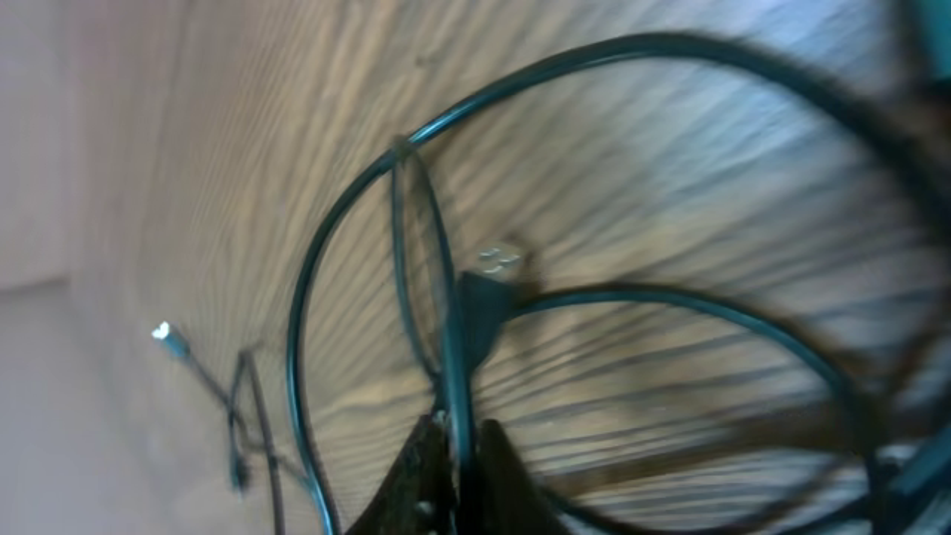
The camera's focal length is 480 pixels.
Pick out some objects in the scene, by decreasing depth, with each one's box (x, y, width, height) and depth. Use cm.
- thin black cable: [226, 351, 59, 184], 33.4 cm
- black usb cable: [247, 33, 704, 502], 14.9 cm
- thin black cable: [287, 33, 664, 502], 8.5 cm

